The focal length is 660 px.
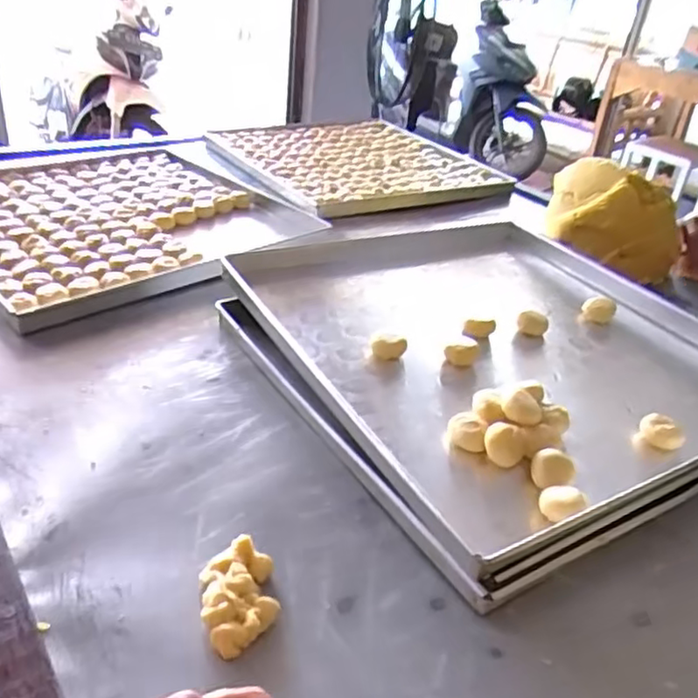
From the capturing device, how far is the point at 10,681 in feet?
1.356

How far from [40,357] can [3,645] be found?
0.384 meters

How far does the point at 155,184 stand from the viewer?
3.863ft

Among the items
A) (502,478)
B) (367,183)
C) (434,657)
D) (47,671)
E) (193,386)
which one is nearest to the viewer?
(47,671)

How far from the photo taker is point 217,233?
1062mm

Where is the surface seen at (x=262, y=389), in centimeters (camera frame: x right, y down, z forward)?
(-9.6, 4.5, 73.0)

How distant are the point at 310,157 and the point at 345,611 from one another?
1090 millimetres

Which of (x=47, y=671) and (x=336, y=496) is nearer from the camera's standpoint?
(x=47, y=671)

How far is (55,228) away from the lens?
97.5 cm

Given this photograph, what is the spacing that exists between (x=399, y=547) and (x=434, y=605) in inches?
2.36

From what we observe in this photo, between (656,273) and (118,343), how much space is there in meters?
0.801

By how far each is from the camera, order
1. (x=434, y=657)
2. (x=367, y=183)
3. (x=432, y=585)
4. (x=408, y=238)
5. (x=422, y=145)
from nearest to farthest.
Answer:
(x=434, y=657)
(x=432, y=585)
(x=408, y=238)
(x=367, y=183)
(x=422, y=145)

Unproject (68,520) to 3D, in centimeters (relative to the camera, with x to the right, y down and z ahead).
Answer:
(-23.2, 14.1, 54.0)

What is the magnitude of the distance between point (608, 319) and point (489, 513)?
40.9 cm

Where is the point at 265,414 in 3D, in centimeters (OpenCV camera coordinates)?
(-8.8, 6.9, 69.0)

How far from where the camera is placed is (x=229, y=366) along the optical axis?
2.474ft

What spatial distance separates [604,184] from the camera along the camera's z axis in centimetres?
101.0

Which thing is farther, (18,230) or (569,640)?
(18,230)

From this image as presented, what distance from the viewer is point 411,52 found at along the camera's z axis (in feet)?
6.569

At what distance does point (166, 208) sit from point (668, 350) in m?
0.787

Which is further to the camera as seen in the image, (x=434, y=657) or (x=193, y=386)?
(x=193, y=386)

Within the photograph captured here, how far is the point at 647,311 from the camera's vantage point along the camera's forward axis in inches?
34.31

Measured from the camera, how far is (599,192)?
1.006 metres
